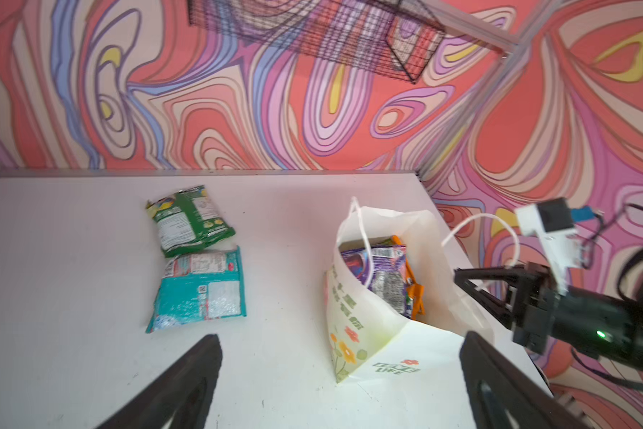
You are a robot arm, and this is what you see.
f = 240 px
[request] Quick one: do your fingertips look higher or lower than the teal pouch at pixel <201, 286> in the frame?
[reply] lower
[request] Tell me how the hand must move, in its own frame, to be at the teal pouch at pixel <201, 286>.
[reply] 9.4 inches left, 8.5 inches down and 10.4 inches forward
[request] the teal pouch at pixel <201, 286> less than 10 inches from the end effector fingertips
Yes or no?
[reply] no
